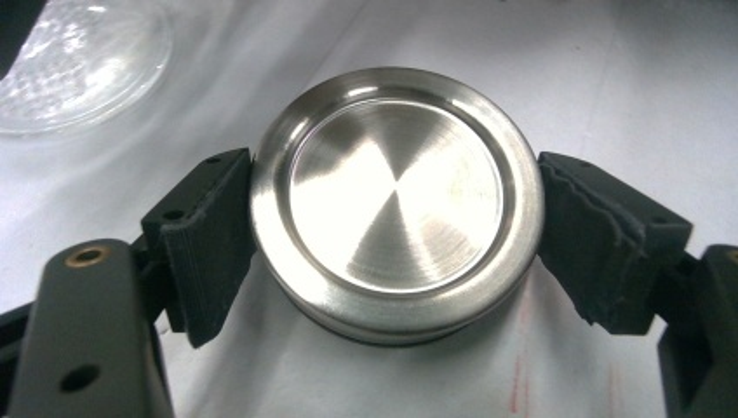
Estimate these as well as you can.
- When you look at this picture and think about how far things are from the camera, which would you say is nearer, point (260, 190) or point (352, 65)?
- point (260, 190)
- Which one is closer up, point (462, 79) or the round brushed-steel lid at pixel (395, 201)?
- the round brushed-steel lid at pixel (395, 201)
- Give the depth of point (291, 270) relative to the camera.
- 77 millimeters
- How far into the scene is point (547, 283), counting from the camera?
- 102 millimeters
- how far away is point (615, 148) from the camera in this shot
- 122 millimeters
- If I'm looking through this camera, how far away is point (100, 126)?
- 120 millimeters
